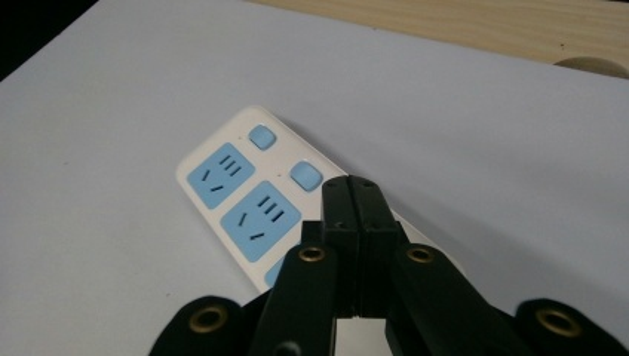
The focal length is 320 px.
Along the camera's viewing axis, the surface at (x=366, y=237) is 7.4 cm out.
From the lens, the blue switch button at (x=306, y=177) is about 16.9 cm away.
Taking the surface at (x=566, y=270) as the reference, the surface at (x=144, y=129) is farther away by 13.0 cm.
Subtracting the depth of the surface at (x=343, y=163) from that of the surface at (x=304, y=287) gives -14.4 cm.
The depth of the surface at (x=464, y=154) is 18.6 cm.
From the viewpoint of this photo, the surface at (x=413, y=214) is 17.6 cm away.
